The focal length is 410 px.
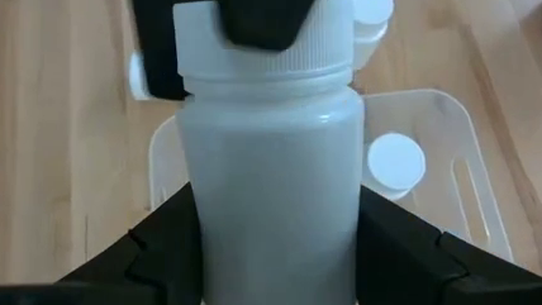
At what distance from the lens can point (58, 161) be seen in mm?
316

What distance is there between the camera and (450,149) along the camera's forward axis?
0.307 meters

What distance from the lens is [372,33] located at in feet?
0.987

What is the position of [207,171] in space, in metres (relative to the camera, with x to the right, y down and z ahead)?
(-0.013, 0.004, 0.082)

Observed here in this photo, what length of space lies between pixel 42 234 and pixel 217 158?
0.917ft

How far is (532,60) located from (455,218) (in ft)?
0.533

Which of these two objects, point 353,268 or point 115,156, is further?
point 115,156

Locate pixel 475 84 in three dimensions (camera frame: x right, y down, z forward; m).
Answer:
(0.173, -0.058, 0.358)

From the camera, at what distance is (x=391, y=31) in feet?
1.208

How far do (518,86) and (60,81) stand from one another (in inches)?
15.29

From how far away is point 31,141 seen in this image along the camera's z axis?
0.319 meters

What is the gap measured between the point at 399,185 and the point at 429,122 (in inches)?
2.80

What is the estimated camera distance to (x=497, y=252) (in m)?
0.245

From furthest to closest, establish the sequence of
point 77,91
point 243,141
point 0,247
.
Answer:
point 77,91 > point 0,247 > point 243,141

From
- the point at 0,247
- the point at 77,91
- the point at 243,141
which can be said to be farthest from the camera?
the point at 77,91

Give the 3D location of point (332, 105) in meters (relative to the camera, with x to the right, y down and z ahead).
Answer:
(0.012, -0.009, 0.080)

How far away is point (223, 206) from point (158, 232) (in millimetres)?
14

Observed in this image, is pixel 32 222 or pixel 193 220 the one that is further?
pixel 32 222

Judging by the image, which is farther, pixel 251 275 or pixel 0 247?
pixel 0 247

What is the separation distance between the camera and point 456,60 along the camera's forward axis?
36.4 centimetres

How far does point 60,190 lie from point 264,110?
28.7 centimetres

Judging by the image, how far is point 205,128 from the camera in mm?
78

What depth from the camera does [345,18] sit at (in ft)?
0.259
